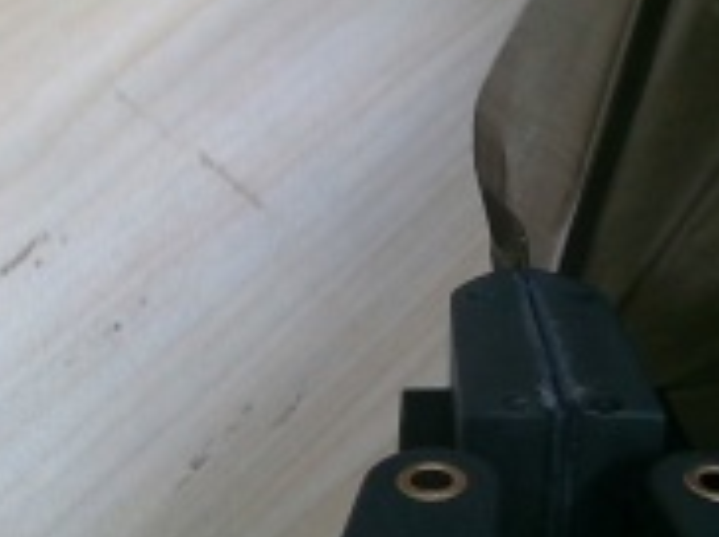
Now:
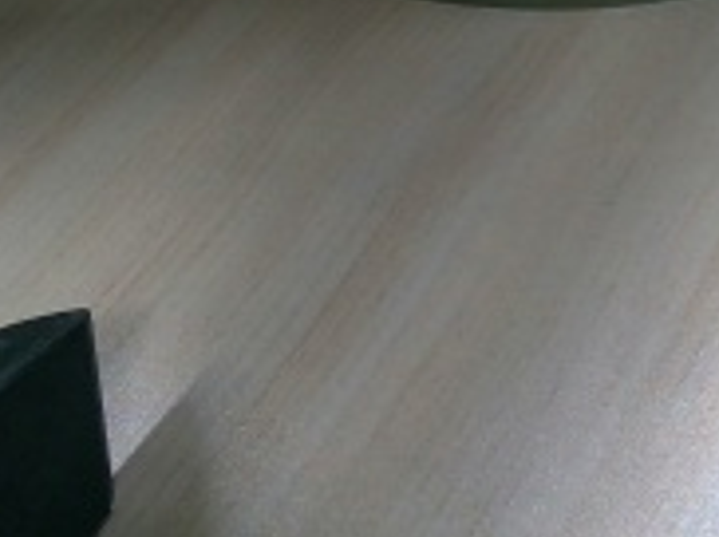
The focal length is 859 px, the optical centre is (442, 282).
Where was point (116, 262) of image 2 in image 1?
out of view
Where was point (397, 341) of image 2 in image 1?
out of view
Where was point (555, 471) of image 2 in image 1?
out of view
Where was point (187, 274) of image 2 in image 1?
out of view
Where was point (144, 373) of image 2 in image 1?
out of view
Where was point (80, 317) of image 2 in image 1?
on the gripper
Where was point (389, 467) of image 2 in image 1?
out of view
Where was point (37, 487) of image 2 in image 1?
on the gripper
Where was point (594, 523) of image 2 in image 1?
out of view
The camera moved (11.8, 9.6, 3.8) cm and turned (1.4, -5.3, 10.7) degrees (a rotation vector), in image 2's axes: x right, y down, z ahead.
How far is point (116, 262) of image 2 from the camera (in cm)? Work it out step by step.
Match in image 1: out of view, so can't triangulate
Estimated depth ~ 11.0 cm
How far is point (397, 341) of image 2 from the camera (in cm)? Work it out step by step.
Match in image 1: out of view, so can't triangulate
Estimated depth ~ 10.5 cm
